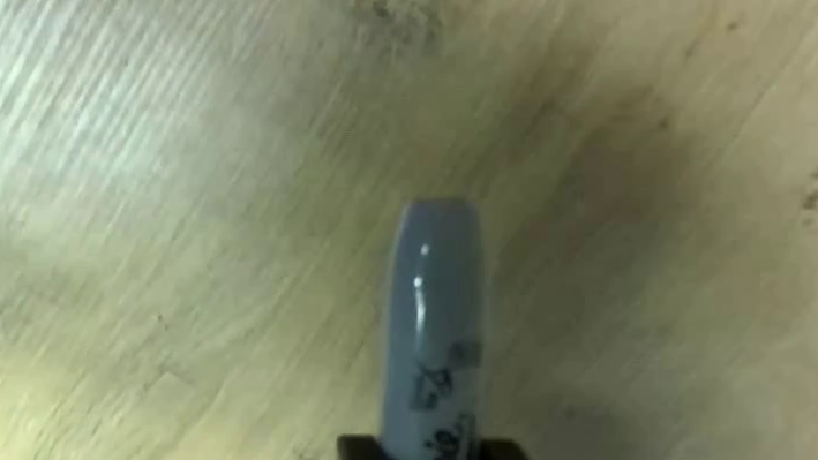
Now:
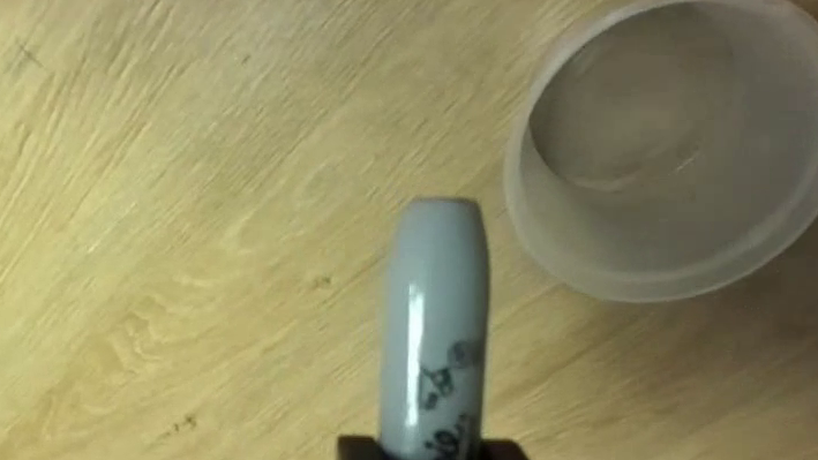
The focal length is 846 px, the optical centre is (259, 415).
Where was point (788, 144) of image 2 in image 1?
out of view
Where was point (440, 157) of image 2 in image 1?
out of view
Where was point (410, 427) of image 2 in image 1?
moved
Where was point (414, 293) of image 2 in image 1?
moved
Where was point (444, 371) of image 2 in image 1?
moved
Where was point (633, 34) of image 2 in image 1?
out of view
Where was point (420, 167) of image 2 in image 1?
out of view
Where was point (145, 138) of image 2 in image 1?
out of view
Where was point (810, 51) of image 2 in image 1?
out of view
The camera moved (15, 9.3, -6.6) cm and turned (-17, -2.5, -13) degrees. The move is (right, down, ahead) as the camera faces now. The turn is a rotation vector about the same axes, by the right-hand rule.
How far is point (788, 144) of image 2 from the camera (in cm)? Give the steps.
In image 1: out of view, so can't triangulate
Estimated depth ≈ 31.9 cm
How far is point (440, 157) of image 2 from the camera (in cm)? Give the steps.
In image 1: out of view, so can't triangulate
Estimated depth ≈ 38.9 cm
